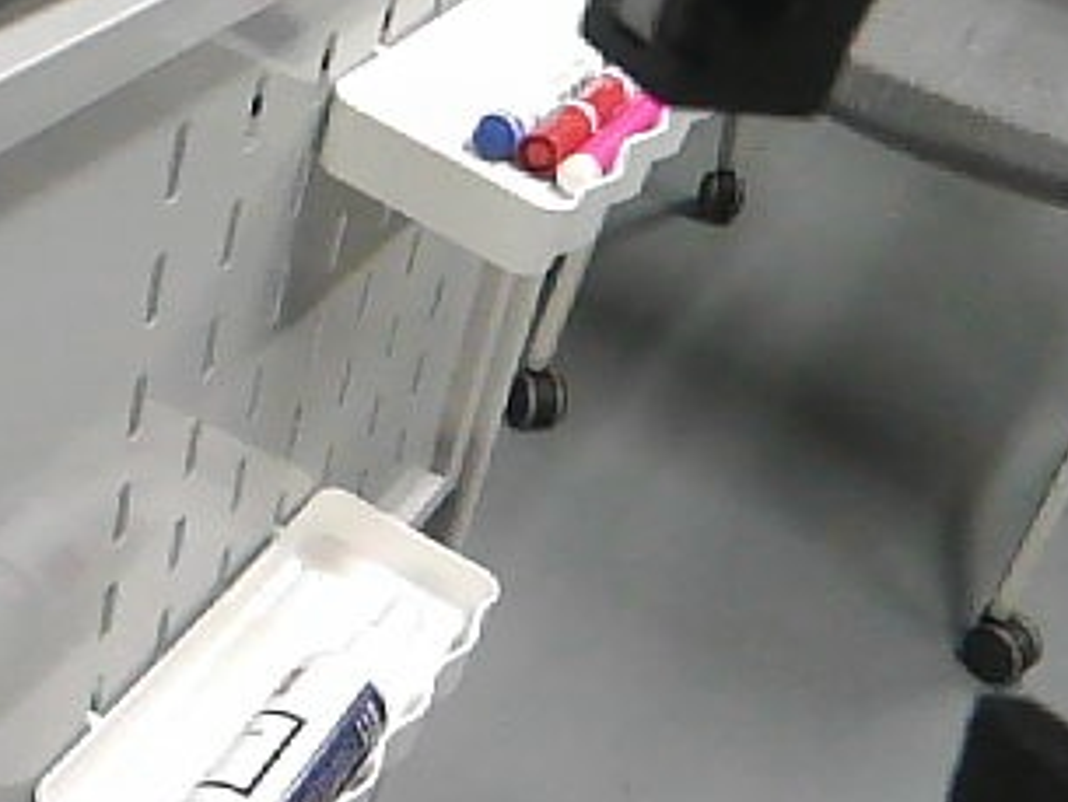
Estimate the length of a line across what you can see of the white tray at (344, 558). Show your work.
Actual size ~ 8.9 cm
Edges: (169, 650), (368, 792)
Apparent size = sqrt((368 - 169)**2 + (792 - 650)**2) = 244 px
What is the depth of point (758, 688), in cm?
143.7
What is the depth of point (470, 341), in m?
0.838
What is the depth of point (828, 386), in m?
1.833
